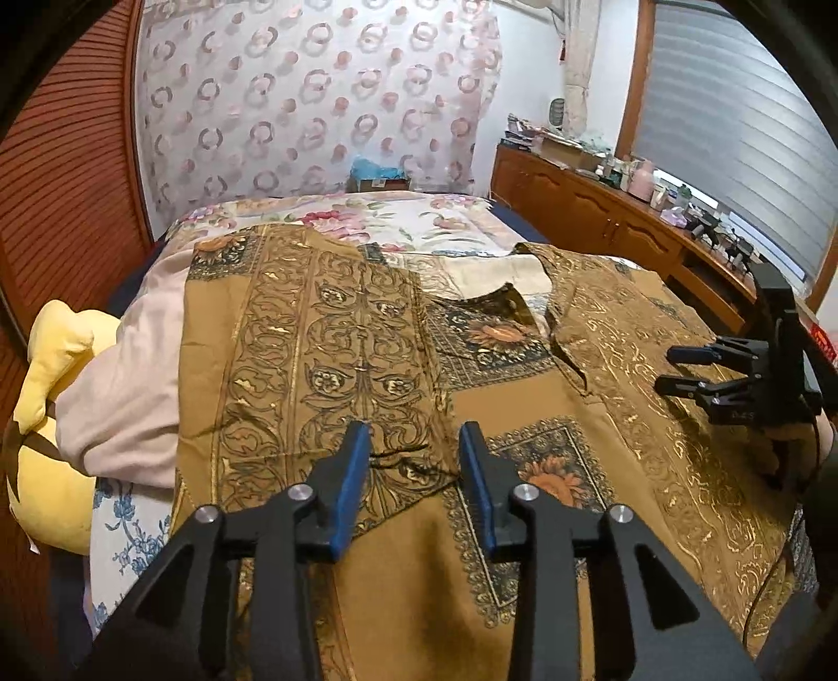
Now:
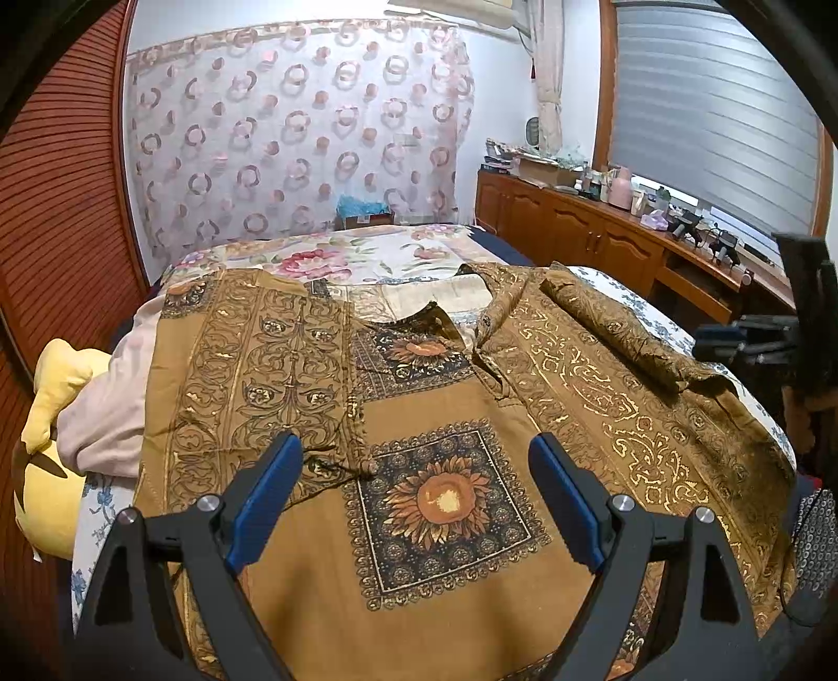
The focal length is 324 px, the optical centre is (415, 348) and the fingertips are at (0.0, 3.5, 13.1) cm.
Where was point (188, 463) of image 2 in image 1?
[244, 473]
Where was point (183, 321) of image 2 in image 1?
[220, 284]
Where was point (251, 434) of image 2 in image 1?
[322, 431]
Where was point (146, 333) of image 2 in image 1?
[169, 298]
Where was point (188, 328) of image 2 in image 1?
[229, 294]
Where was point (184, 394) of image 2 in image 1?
[232, 381]
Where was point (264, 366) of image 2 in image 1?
[328, 344]
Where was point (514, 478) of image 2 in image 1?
[602, 478]
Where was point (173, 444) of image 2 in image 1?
[221, 448]
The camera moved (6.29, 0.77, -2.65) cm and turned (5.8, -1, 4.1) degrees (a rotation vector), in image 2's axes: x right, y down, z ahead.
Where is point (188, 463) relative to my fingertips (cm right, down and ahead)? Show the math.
Match in image 1: (244, 473)
Lens distortion: too large to triangulate
Depth by eye ~ 14.8 cm
Right of the camera ~ -13.4 cm
Down from the camera ~ 6.8 cm
From the fingertips = (right, down, depth) - fingertips = (-13.4, 6.8, 14.8) - (0.0, 3.5, 13.1) = (-13.4, 3.3, 1.7) cm
Between the fingers? no
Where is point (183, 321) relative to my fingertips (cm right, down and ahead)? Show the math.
Match in image 1: (220, 284)
Lens distortion: too large to triangulate
Depth by eye ~ 21.9 cm
Right of the camera ~ -19.4 cm
Down from the camera ~ -2.3 cm
From the fingertips = (right, down, depth) - fingertips = (-19.4, -2.3, 21.9) - (0.0, 3.5, 13.1) = (-19.4, -5.8, 8.8) cm
Between the fingers? no
